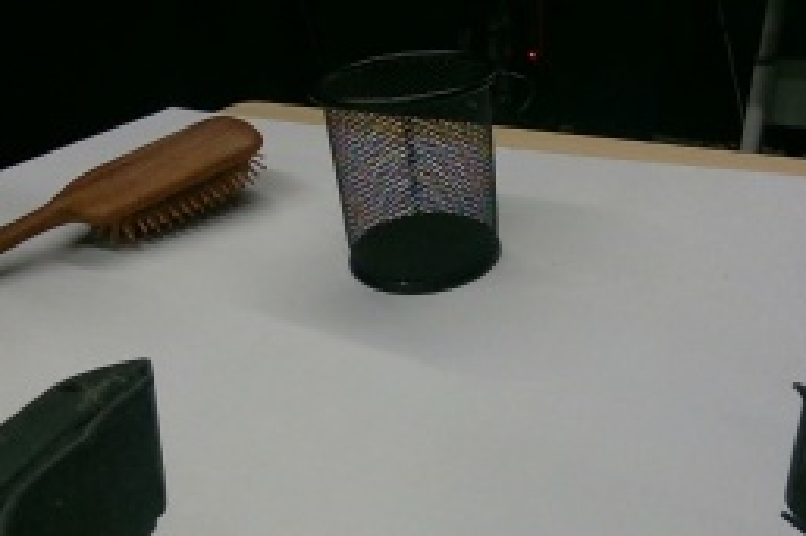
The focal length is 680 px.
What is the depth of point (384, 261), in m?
0.342
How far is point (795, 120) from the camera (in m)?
1.417
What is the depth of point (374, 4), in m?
1.637
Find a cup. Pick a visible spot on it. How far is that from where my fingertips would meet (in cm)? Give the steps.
Where the fingertips would meet: pixel (466, 395), depth ≈ 11.2 cm
Cup: pixel (418, 170), depth ≈ 30.8 cm
Ahead = object depth − fingertip depth = 30.8 − 11.2 = 19.6 cm
Right of the fingertips ≈ -0.6 cm
Down from the fingertips ≈ -8.7 cm
Total distance = √(ahead² + right² + down²) = √(19.6² + (-0.6)² + (-8.7)²) = 21.5 cm
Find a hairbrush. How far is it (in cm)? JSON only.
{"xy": [111, 195], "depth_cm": 41.1}
